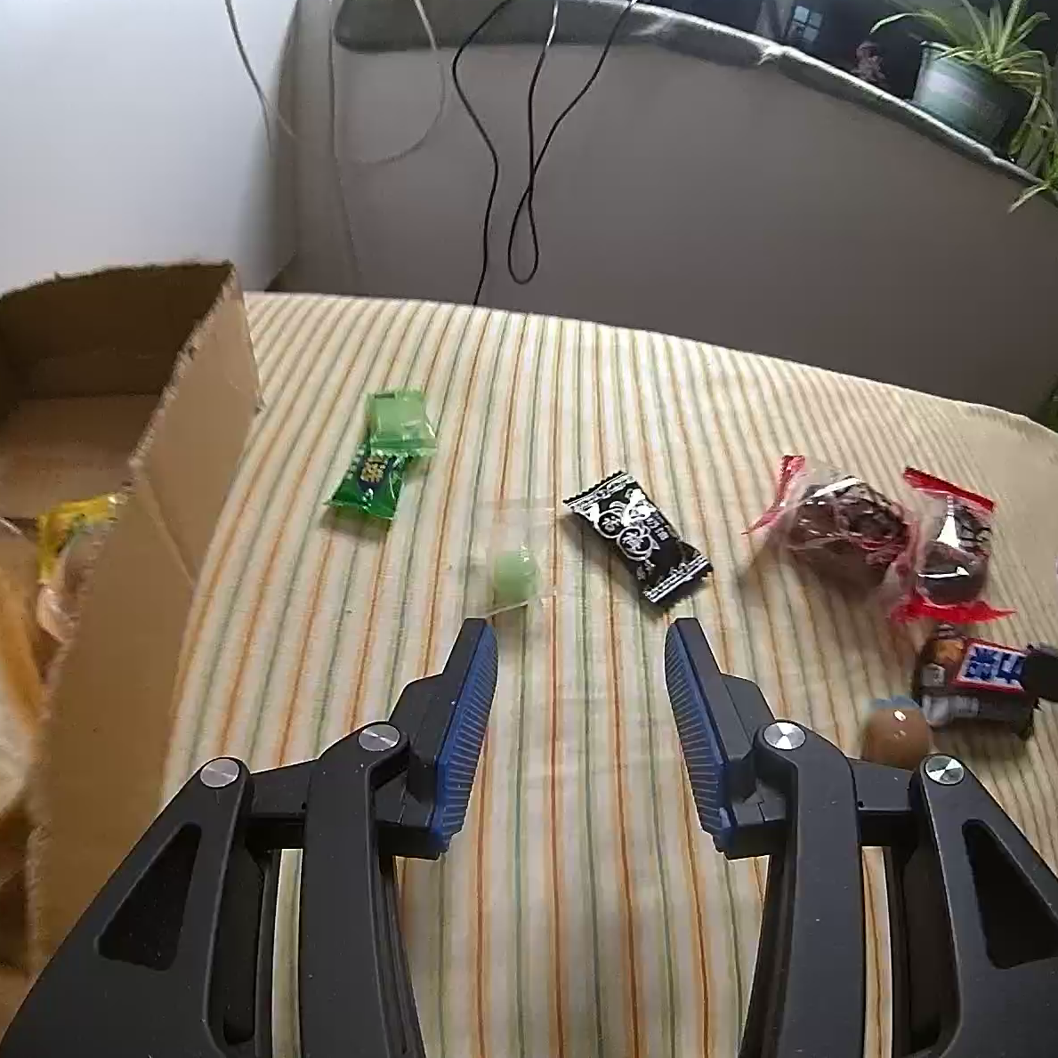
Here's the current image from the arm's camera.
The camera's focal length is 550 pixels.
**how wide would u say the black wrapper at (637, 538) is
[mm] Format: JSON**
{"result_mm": 22}

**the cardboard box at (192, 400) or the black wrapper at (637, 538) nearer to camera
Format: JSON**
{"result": "cardboard box"}

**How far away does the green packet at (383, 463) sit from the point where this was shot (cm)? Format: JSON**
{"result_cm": 18.3}

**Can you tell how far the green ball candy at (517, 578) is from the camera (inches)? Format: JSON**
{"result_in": 6.6}

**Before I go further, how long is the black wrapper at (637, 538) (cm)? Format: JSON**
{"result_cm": 5.0}

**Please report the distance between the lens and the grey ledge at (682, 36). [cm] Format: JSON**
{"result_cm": 37.1}

